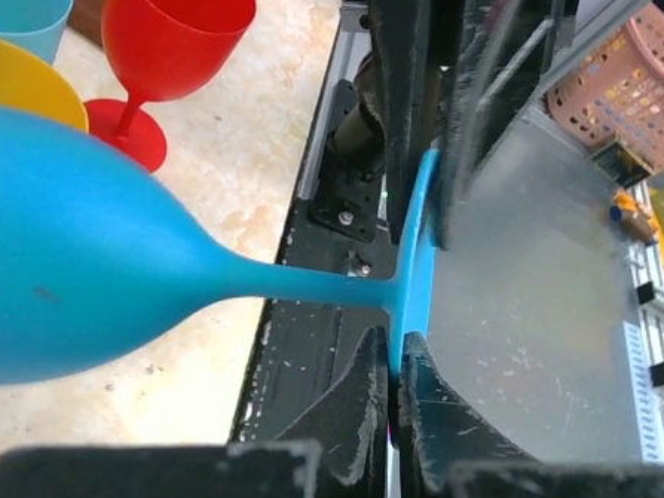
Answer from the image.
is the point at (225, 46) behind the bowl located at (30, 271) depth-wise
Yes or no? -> yes
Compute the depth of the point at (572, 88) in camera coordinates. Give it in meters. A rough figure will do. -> 0.83 meters
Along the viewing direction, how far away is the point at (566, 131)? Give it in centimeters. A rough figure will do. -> 86 centimeters
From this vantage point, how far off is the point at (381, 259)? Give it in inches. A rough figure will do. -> 22 inches
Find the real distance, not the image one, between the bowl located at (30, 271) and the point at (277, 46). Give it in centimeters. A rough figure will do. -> 54 centimeters
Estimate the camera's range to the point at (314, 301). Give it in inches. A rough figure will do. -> 6 inches
